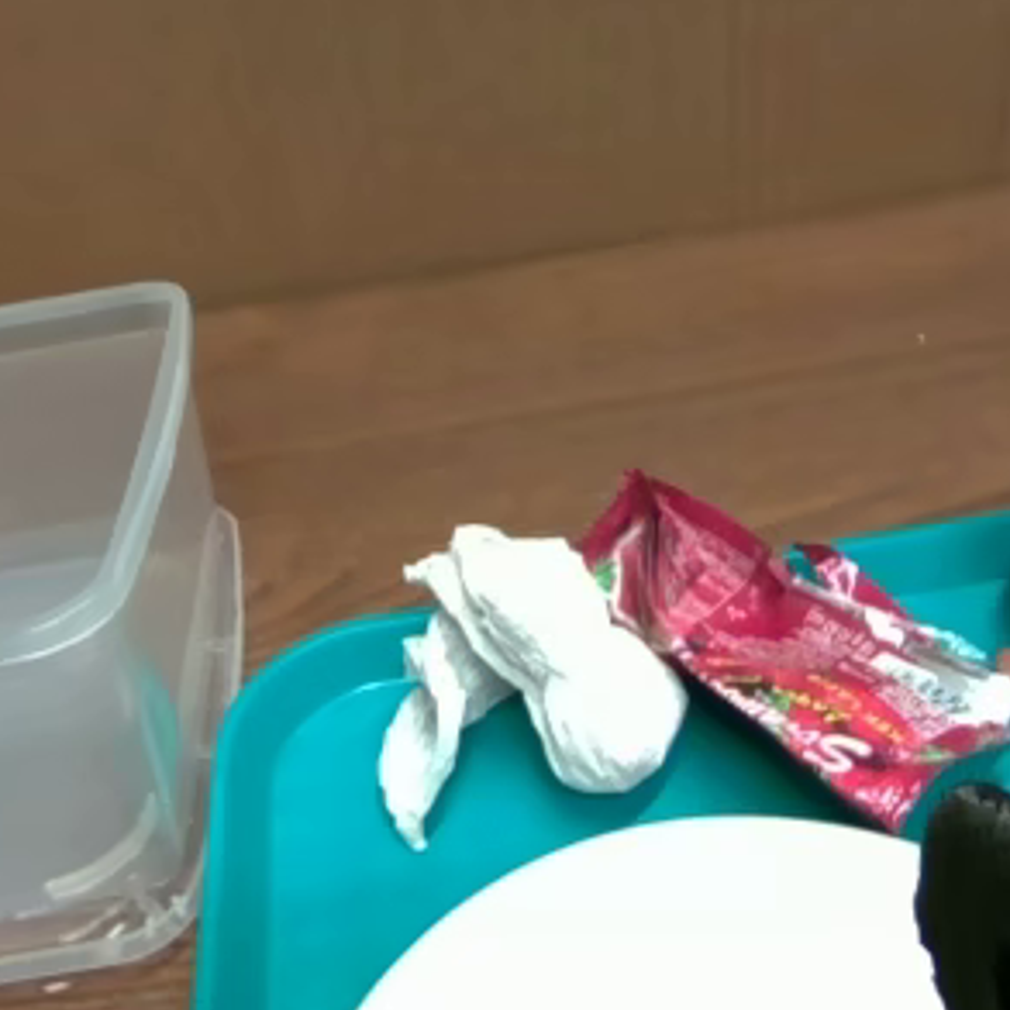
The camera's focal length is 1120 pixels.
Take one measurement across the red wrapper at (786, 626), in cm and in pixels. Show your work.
Real span ≈ 11.7 cm
Edge pixels: (619, 494), (954, 760)
Apparent span = √((954 - 619)² + (760 - 494)²) = 428 px
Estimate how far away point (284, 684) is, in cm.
33.2
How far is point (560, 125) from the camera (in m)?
0.58
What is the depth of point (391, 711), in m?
0.33
